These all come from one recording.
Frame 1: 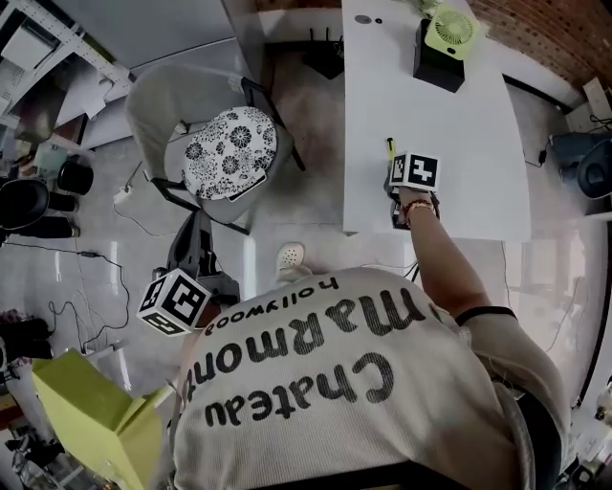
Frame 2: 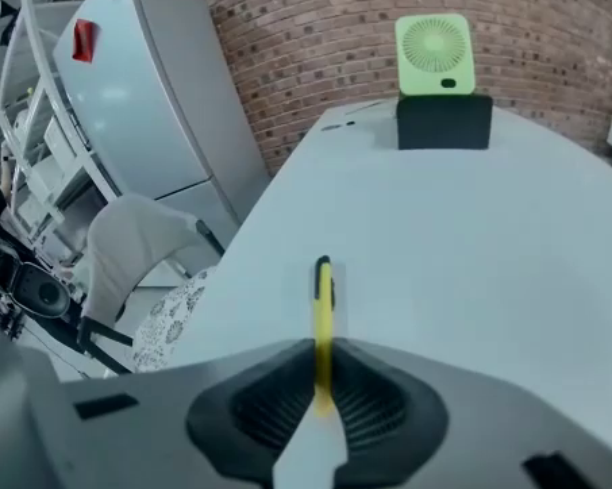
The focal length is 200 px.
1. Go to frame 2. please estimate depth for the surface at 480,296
4.2 in
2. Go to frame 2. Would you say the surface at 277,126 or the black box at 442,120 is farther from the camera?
the surface at 277,126
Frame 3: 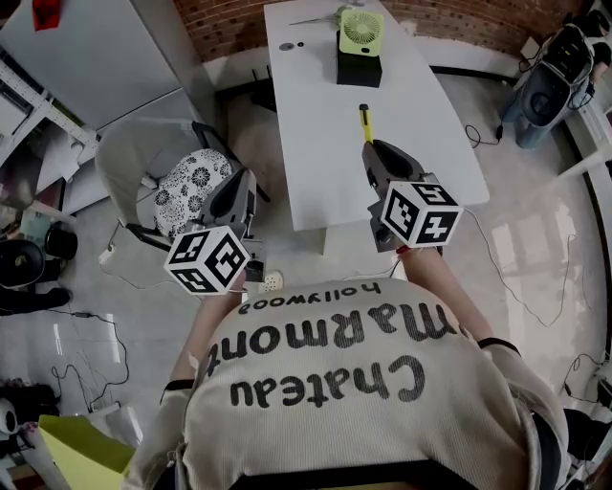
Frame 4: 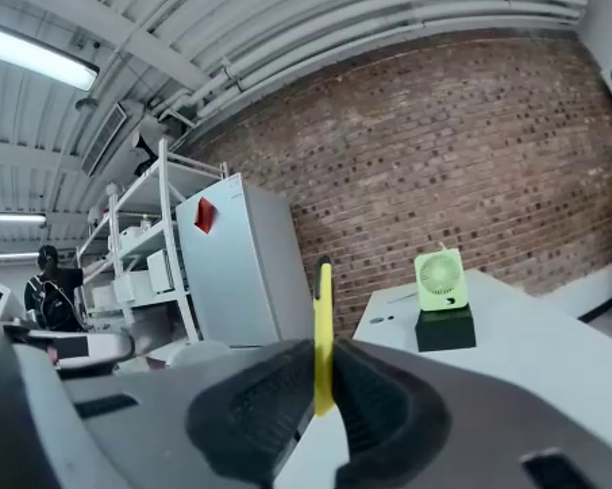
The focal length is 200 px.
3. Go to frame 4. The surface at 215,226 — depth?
39.8 in
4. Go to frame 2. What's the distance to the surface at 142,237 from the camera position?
25.3 in
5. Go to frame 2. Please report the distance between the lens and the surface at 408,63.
10.5 in
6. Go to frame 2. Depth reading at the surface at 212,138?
28.6 in
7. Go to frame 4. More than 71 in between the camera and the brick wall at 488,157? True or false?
false
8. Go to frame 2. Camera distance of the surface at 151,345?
20.1 in
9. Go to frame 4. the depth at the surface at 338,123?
54.0 in
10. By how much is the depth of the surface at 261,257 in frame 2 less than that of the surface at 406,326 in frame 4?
16.0 in
